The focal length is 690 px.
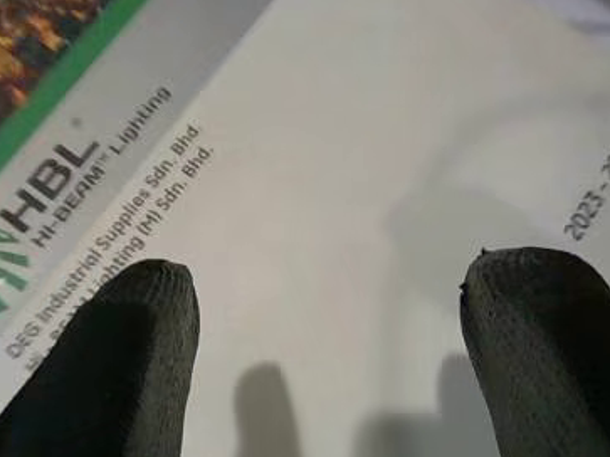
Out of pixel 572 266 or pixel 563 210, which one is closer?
pixel 572 266

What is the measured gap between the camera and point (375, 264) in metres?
0.188

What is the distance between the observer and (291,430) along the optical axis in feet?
0.584

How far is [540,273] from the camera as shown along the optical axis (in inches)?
3.40

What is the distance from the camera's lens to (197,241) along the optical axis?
18.9 cm

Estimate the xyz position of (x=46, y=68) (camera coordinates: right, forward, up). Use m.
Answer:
(-0.078, 0.200, 0.048)

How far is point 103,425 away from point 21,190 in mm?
145

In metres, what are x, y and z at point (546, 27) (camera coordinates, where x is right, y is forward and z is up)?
(0.074, 0.207, 0.061)

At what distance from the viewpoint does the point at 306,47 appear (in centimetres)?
20.3

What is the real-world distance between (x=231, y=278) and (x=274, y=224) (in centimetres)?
1.9

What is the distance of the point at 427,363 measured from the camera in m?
0.183

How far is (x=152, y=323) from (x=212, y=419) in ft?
0.348

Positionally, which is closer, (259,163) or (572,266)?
(572,266)

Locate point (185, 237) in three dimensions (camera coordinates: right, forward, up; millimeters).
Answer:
(-34, 189, -3)

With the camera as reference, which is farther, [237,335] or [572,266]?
[237,335]

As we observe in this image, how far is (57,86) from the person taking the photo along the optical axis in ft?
0.654

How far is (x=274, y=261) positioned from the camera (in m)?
0.188

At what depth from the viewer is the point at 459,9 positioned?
207 mm

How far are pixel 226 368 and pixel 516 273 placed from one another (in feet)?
0.358

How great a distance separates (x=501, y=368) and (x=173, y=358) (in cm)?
4.4

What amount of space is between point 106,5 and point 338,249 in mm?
104
